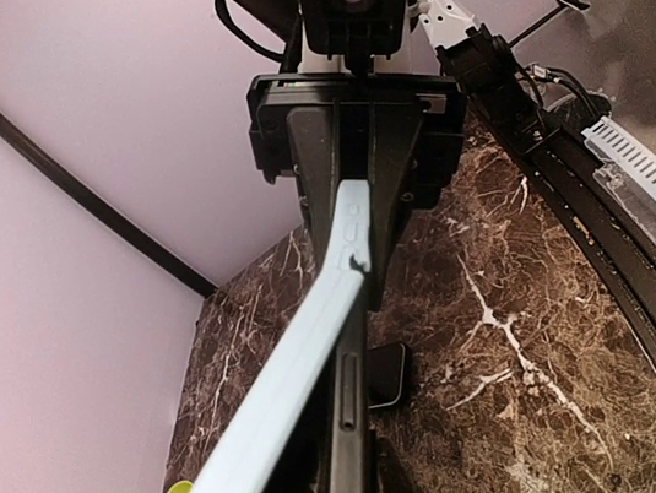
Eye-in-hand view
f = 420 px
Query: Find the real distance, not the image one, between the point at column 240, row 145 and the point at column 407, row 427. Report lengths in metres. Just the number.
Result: 0.620
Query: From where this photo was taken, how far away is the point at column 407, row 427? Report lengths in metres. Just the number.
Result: 0.376
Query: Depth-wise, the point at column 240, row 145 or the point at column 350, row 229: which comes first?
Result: point at column 350, row 229
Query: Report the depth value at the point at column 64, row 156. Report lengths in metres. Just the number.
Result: 0.802
